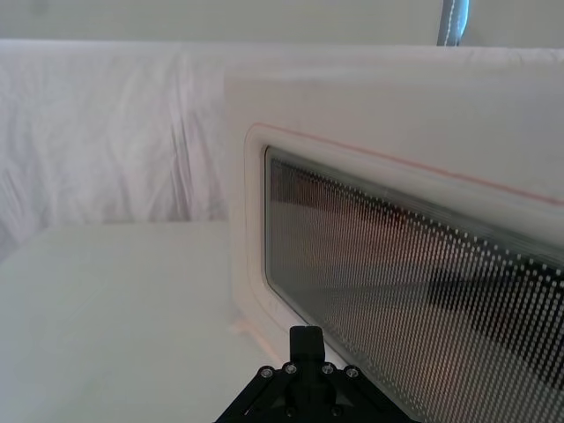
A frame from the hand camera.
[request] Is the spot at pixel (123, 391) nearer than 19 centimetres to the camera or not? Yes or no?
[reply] No
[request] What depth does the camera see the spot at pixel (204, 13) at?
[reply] I'd say 78.6 centimetres.
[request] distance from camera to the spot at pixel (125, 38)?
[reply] Estimated at 76.9 centimetres.
